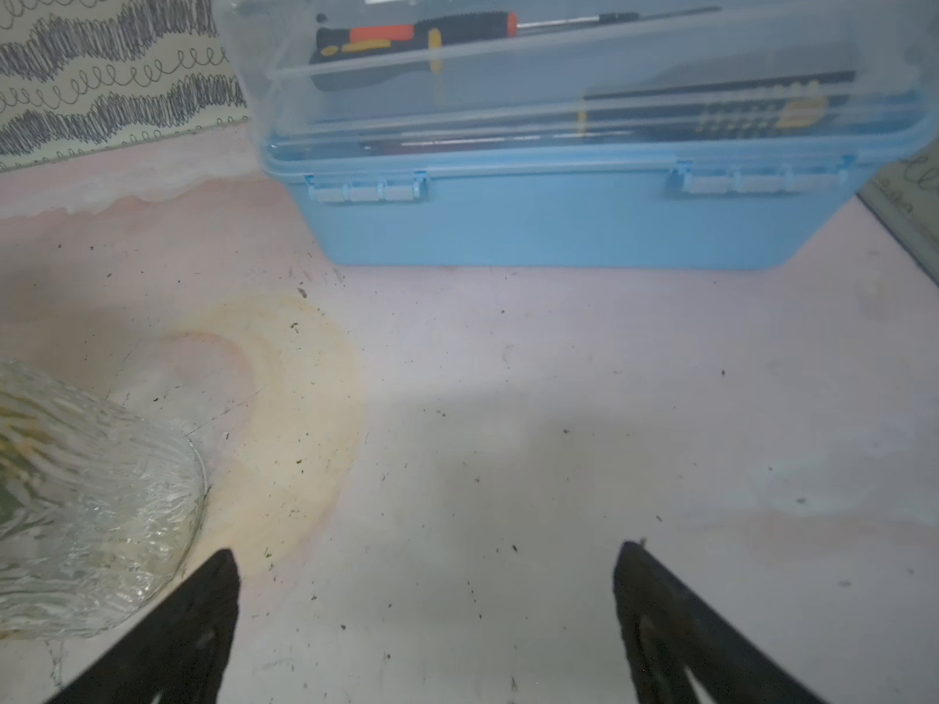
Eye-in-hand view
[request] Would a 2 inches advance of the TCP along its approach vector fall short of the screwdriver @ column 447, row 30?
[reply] yes
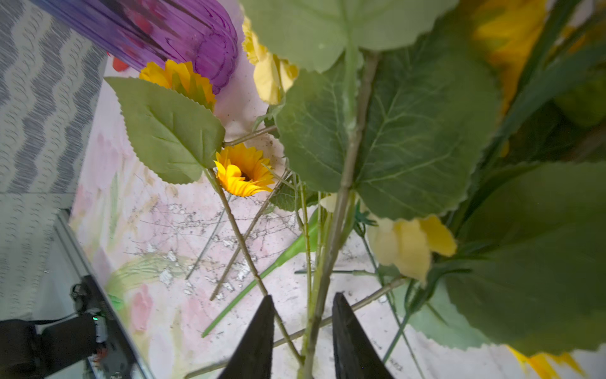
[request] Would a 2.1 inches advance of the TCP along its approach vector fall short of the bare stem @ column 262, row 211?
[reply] yes
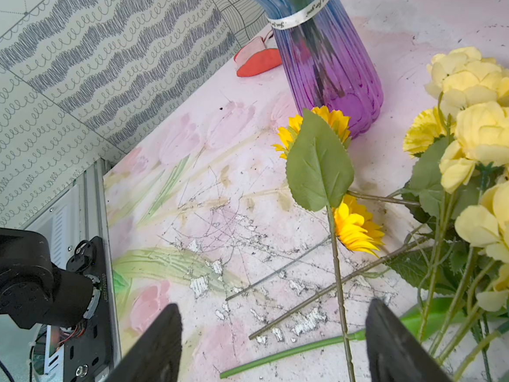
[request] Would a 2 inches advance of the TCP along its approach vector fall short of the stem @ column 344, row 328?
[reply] yes
